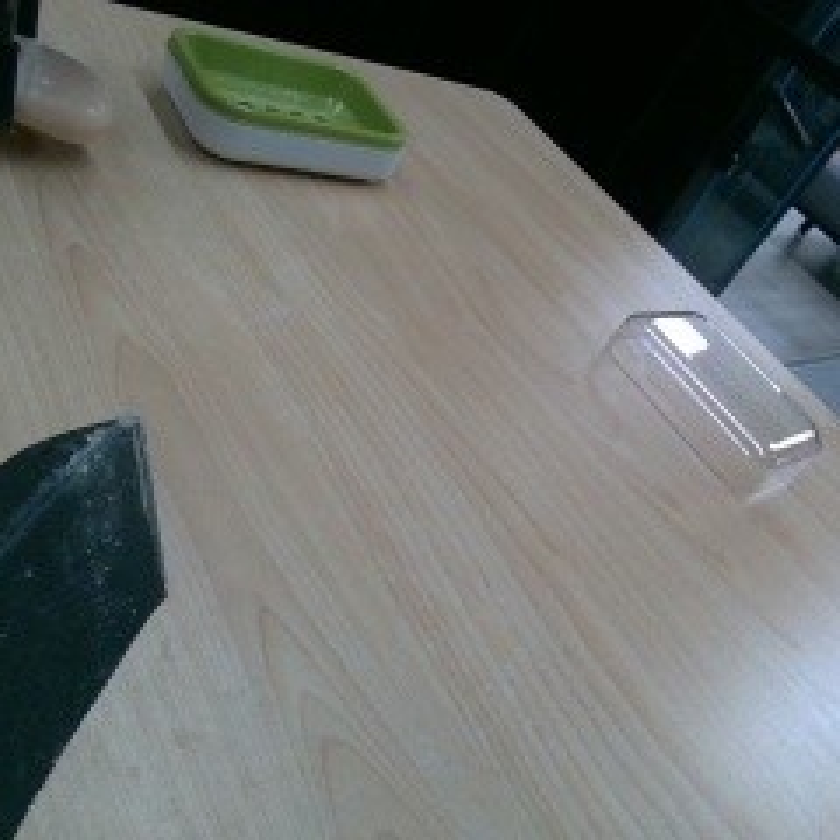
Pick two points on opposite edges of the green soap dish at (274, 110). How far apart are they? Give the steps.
True size ≈ 13.7 cm
Edges: (167, 85), (401, 132)
Apparent size = √((401 - 167)² + (132 - 85)²) = 239 px
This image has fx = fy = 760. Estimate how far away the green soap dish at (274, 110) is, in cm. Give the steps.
Depth = focal length × true size / apparent size = 760 × 13.7 / 239 = 43.6 cm
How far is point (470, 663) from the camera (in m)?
0.26
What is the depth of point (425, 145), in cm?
58.0
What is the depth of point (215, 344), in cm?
31.8
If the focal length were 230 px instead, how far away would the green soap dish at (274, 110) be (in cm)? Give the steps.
Depth = focal length × true size / apparent size = 230 × 13.7 / 239 = 13.2 cm
